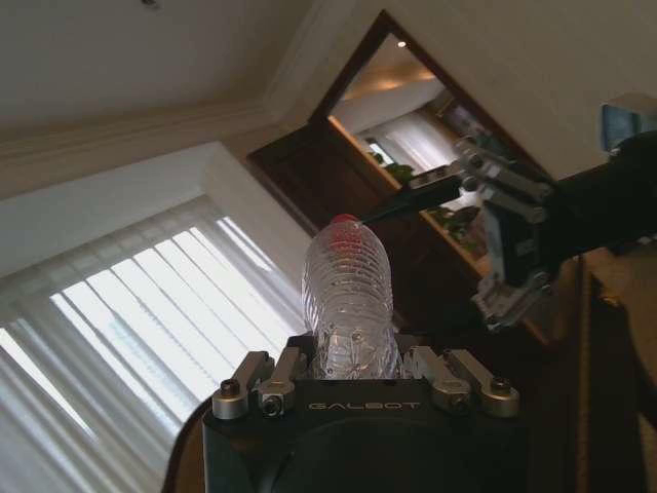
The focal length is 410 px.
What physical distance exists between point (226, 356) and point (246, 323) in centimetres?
26.6

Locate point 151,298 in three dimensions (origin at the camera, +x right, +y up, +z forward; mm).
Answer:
(-1047, -278, 2357)

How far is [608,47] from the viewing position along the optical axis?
67.84 inches

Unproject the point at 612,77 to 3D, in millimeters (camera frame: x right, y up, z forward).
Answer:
(1243, 764, 1773)

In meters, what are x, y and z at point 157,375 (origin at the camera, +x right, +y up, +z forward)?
(-0.922, -0.664, 2.145)

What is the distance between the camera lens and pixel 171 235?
2.685 metres

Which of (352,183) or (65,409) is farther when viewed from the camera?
(352,183)

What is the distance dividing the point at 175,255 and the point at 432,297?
1.640 meters

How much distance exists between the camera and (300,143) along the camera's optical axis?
2.604m

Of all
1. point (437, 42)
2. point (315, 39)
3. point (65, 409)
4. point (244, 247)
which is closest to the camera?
point (65, 409)

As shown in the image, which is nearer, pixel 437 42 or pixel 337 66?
pixel 437 42

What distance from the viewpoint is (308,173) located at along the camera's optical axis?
253.5 cm

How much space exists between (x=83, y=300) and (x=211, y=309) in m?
0.700

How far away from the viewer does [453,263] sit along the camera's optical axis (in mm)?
2321

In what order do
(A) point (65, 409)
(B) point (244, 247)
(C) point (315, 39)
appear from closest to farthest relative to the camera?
(A) point (65, 409)
(C) point (315, 39)
(B) point (244, 247)

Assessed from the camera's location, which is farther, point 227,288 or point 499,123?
point 227,288

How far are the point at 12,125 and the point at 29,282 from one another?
866 millimetres

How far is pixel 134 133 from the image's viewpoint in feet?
6.760

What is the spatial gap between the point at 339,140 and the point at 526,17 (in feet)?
4.042

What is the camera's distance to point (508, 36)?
1.940 meters

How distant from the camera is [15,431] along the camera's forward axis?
5.517ft

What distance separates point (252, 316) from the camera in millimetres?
2655

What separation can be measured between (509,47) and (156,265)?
2299mm
